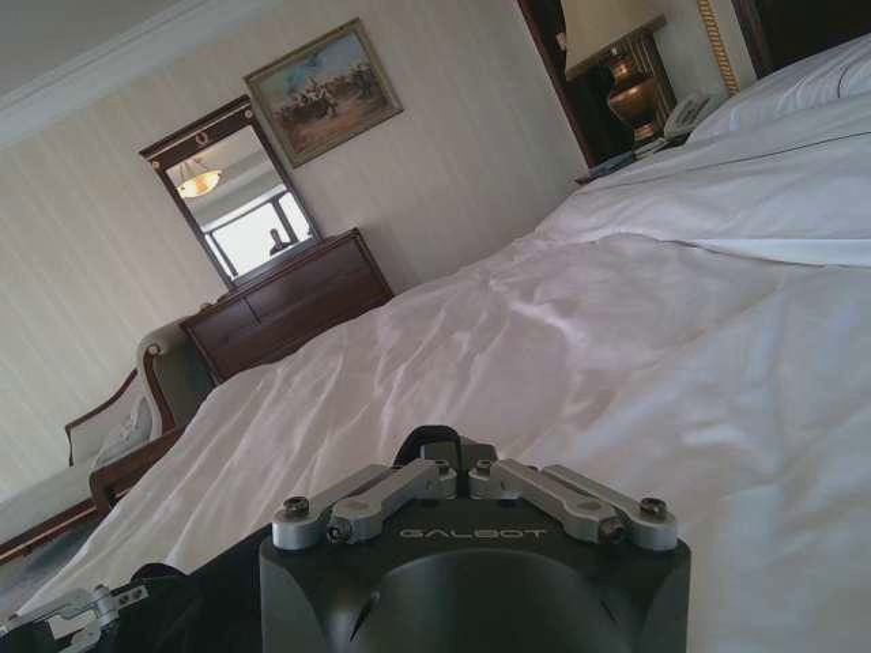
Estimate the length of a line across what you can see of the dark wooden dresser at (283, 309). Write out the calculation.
Physical span ≈ 111.1 cm
Edges: (202, 353), (373, 261)
Span in pixels = √((373 - 202)² + (353 - 261)²) = 194 px
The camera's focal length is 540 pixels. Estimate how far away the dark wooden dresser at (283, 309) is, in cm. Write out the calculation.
Depth = focal length × physical span / span in pixels = 540 × 111.1 / 194 = 309.2 cm
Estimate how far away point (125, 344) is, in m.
3.433
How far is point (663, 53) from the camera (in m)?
2.288
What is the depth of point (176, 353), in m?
3.031
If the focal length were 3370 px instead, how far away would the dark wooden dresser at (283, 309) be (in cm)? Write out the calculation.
Depth = focal length × physical span / span in pixels = 3370 × 111.1 / 194 = 1929.9 cm
